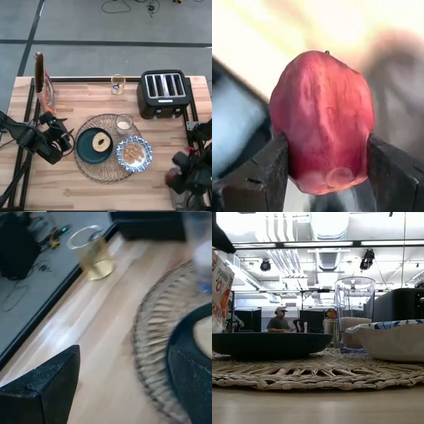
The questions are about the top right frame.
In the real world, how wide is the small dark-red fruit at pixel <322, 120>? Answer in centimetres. roughly 5 cm
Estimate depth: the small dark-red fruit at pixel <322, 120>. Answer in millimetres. roughly 90 mm
